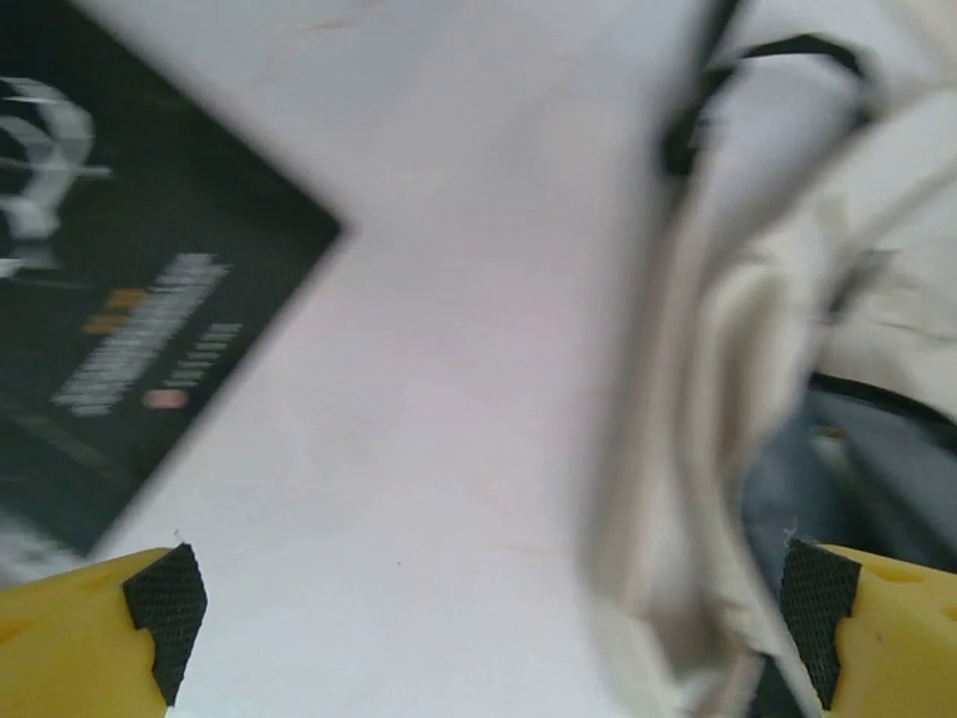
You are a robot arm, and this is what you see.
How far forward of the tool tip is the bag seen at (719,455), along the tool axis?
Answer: around 15.0 cm
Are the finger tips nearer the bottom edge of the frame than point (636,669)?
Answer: no
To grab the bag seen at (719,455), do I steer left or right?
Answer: right
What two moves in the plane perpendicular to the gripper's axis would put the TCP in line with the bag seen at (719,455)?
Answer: right 10.6 cm, down 8.2 cm
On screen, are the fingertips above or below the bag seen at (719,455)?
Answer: below
